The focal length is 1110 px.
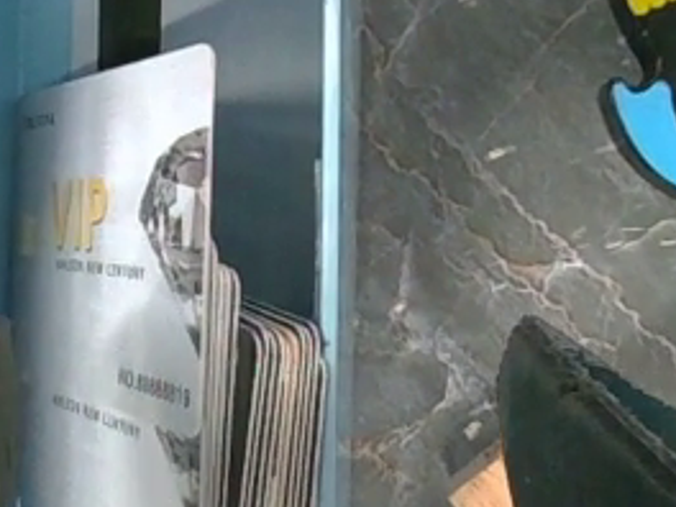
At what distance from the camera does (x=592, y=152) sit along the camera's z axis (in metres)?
0.212

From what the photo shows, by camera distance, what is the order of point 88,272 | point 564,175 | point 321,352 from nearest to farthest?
1. point 321,352
2. point 88,272
3. point 564,175

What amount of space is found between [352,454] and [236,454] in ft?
0.237

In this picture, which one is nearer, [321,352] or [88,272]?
[321,352]

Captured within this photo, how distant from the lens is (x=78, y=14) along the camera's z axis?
0.714 feet

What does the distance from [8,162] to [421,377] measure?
0.091 meters

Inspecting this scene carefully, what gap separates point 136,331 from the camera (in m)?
0.170

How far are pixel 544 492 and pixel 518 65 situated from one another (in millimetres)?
107

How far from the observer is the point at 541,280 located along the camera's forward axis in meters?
0.215

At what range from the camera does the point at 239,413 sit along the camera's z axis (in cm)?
15.2

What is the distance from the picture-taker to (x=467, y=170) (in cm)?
21.5

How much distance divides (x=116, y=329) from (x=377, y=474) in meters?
0.070

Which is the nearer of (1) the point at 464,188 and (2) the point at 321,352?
(2) the point at 321,352

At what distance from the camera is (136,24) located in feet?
0.712

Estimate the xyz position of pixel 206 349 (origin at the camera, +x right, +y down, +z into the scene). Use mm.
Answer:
(-18, 13, 152)

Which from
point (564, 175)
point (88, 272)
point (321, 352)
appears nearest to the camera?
point (321, 352)

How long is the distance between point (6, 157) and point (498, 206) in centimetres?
9.6

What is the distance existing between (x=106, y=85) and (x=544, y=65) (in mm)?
84

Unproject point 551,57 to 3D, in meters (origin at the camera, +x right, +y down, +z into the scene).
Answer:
(0.040, -0.037, 0.212)

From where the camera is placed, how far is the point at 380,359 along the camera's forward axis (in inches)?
8.64

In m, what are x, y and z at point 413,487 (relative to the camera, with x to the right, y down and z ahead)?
(0.014, 0.046, 0.220)

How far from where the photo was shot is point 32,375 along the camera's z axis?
0.206 m

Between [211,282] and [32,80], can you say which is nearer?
[211,282]
